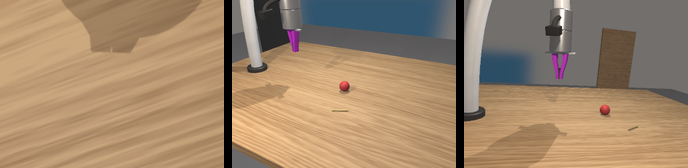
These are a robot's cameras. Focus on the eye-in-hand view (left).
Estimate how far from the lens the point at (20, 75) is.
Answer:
27.4 centimetres, roughly.
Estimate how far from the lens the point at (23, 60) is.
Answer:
27.2 centimetres, roughly.
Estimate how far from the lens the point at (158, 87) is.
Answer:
27.6 centimetres, roughly.
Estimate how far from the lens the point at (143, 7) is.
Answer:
26.6 centimetres, roughly.
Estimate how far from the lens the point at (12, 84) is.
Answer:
27.5 centimetres, roughly.
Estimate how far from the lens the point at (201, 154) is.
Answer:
28.6 centimetres, roughly.
